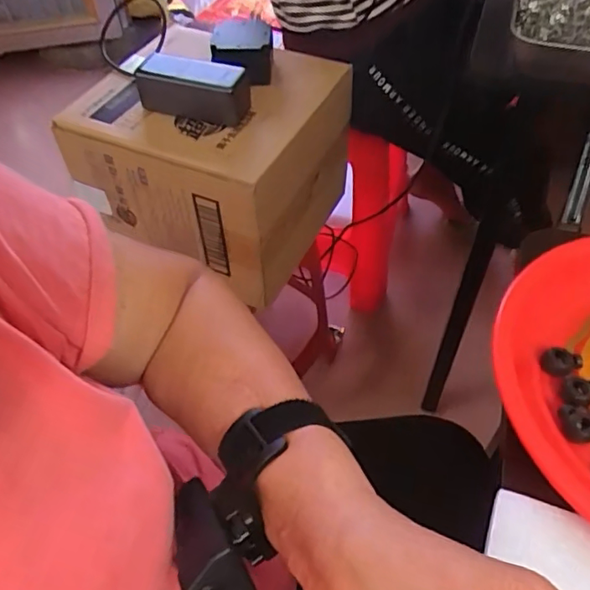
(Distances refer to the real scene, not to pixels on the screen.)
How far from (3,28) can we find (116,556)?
2.063m

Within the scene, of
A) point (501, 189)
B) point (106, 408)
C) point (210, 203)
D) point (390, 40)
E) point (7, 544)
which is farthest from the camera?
point (501, 189)

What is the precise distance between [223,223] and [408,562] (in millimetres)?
508

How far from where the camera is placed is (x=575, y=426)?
31.3cm

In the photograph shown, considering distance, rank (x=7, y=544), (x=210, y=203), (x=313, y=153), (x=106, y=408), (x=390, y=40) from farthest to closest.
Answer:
1. (x=390, y=40)
2. (x=313, y=153)
3. (x=210, y=203)
4. (x=106, y=408)
5. (x=7, y=544)

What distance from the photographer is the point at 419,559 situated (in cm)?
20.1

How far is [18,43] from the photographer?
1932mm

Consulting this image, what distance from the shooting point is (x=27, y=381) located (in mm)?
234

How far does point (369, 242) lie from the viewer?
1201 millimetres

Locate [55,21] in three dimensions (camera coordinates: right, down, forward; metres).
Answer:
(-0.822, -0.940, 1.888)

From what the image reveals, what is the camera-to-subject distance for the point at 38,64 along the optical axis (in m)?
2.009

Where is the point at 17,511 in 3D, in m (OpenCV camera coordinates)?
(-0.112, 0.087, 0.222)

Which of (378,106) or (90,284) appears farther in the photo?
(378,106)

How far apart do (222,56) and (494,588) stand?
645 mm

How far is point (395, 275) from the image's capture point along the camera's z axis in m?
1.496

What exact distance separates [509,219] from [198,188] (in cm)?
69.6

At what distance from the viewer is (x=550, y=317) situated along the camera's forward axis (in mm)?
363

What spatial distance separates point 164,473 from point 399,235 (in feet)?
4.242

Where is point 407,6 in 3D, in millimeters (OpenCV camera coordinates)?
(181, -463, 882)

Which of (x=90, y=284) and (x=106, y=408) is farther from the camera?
(x=90, y=284)

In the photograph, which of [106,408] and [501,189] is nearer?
[106,408]

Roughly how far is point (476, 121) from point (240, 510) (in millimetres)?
810

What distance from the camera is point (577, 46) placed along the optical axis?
527 mm
